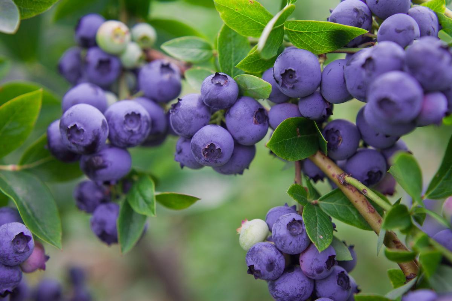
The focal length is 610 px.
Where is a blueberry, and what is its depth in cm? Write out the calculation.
Position in the image: (394, 98)
Edges: (367, 102), (423, 93)
Size in pixels = sqrt((423 - 367)^2 + (102 - 93)^2) = 57 px
True size ≈ 1.4 cm
Depth = focal length * true size / size in pixels = 610 * 1.4 / 57 = 15.0 cm
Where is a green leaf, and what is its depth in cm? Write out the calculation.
Position in the image: (320, 35)
Edges: (286, 33), (365, 32)
Size in pixels = sqrt((365 - 286)^2 + (33 - 32)^2) = 79 px
True size ≈ 2.4 cm
Depth = focal length * true size / size in pixels = 610 * 2.4 / 79 = 18.5 cm
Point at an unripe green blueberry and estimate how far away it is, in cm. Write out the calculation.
Position in the image: (113, 37)
Edges: (110, 52), (116, 20)
Size in pixels = sqrt((116 - 110)^2 + (52 - 20)^2) = 33 px
True size ≈ 1.2 cm
Depth = focal length * true size / size in pixels = 610 * 1.2 / 33 = 22.2 cm
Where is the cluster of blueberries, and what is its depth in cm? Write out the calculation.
Position in the image: (110, 113)
Edges: (94, 232), (121, 22)
Size in pixels = sqrt((121 - 94)^2 + (232 - 22)^2) = 212 px
True size ≈ 7.8 cm
Depth = focal length * true size / size in pixels = 610 * 7.8 / 212 = 22.4 cm
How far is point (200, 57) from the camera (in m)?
0.222
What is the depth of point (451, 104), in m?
0.161
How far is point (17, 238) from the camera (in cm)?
18.2
